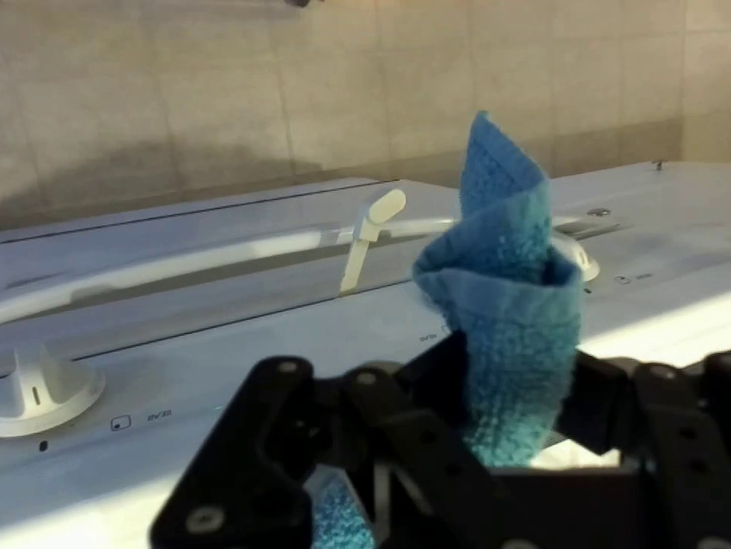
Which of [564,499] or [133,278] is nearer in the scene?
[564,499]

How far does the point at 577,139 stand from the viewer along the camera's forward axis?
4.659ft

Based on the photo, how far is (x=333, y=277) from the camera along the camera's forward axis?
43.9cm

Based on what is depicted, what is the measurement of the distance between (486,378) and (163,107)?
3.576ft

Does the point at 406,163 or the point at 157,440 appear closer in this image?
the point at 157,440

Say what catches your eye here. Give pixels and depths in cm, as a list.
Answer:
- white stove knob [39,397]: 27.0 cm
- long white oven-door handle [252,251]: 39.5 cm
- cream plastic lever [373,224]: 38.1 cm

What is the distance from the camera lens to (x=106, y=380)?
0.31 metres

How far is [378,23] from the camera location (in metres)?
1.18

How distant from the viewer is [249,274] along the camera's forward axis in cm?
47.2

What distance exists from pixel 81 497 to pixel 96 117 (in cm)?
97.1

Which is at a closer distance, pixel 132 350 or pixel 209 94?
pixel 132 350

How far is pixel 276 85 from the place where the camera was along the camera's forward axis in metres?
1.14

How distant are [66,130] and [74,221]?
0.586ft

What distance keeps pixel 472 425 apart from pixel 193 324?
0.933ft

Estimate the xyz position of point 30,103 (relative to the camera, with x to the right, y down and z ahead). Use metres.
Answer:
(-0.589, -0.302, 1.011)

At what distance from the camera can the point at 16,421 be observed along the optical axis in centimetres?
26.6

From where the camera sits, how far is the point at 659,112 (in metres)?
1.50

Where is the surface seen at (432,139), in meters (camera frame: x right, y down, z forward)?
(0.154, -0.309, 1.281)
